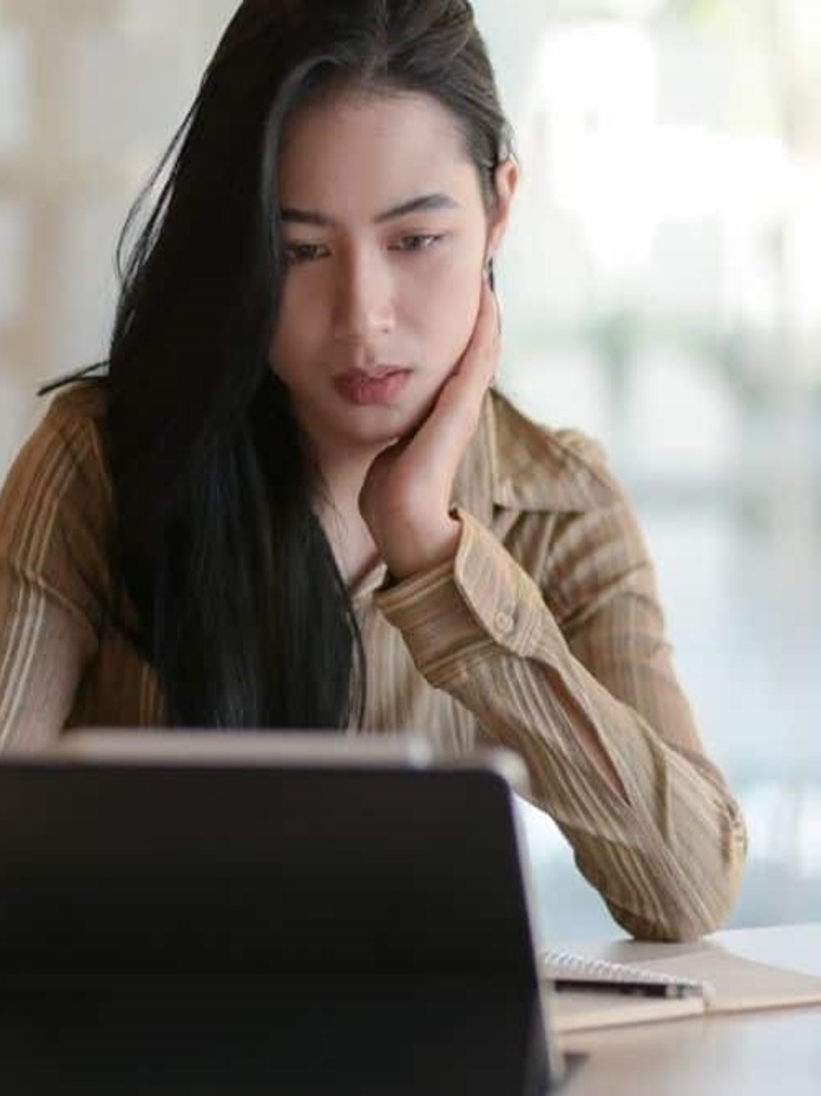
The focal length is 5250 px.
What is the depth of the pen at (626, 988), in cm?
231.1
